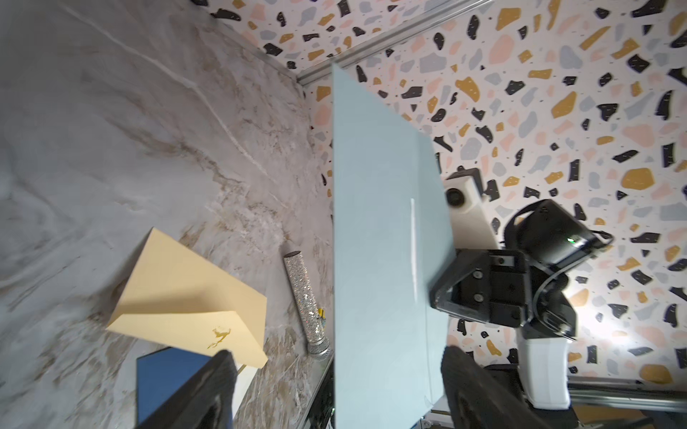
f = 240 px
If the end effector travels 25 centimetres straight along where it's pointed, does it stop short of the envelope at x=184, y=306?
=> No.
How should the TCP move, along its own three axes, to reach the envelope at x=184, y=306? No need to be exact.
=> It's 7 inches to the left, 5 inches down and 6 inches forward in the gripper's frame.
